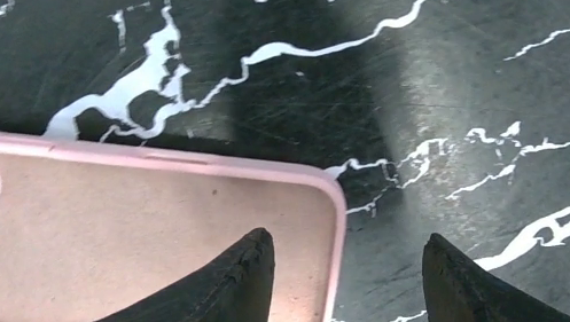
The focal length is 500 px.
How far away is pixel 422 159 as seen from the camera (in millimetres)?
159

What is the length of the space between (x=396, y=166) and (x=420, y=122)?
0.65 inches

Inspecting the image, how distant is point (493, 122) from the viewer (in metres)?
0.154

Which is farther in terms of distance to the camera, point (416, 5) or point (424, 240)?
point (424, 240)

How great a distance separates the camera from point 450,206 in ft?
0.535

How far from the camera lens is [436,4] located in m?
0.145

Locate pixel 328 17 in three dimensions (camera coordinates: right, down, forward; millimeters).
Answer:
(13, -42, 148)

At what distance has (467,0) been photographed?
0.472 ft

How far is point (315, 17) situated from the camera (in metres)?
0.148

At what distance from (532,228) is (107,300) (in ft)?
0.485

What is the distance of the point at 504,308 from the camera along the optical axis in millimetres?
82

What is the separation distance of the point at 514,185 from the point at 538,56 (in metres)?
0.043

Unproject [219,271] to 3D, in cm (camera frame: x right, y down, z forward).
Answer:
(-1.4, 2.4, 11.1)

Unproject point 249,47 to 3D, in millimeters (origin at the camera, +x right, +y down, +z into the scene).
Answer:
(-10, -34, 152)

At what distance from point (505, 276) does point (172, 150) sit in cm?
12.3

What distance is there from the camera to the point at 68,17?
0.153 meters

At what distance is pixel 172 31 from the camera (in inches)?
5.98

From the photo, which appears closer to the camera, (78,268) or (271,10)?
(271,10)

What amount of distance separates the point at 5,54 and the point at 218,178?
0.231 feet

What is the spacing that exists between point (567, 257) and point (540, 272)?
11 mm
